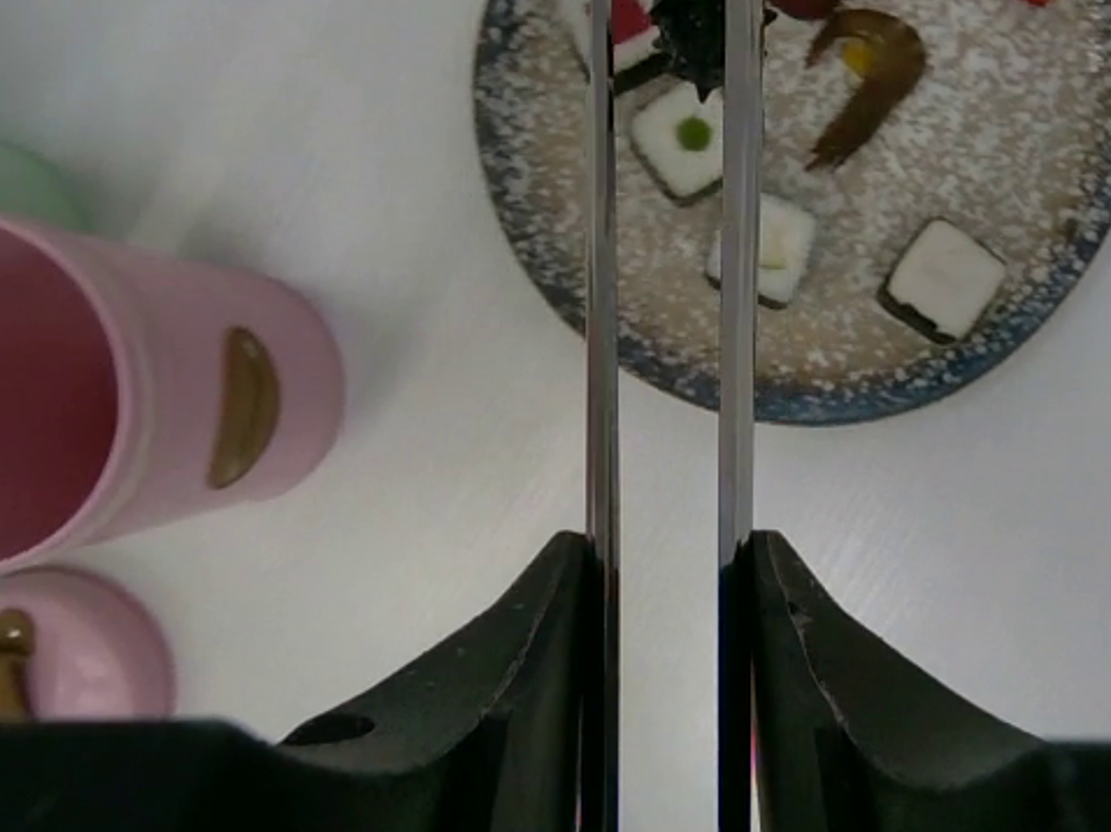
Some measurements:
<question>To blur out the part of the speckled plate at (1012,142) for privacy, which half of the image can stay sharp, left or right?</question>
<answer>left</answer>
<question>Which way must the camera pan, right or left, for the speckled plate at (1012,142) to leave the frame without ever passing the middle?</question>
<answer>left</answer>
